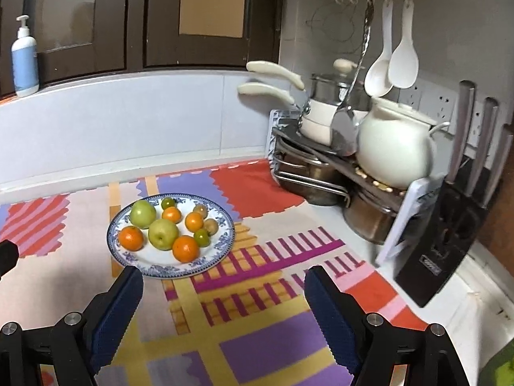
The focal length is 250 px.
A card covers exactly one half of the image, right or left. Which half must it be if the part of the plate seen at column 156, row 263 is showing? right
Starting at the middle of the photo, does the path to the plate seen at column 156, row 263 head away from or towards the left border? towards
